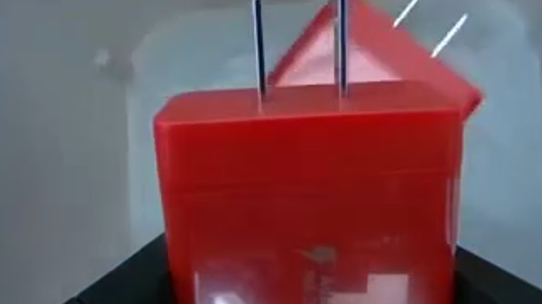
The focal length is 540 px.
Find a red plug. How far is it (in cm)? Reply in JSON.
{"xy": [308, 171], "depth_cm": 7.6}
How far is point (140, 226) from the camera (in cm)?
16.6
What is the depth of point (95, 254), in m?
0.145
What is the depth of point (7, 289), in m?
0.110
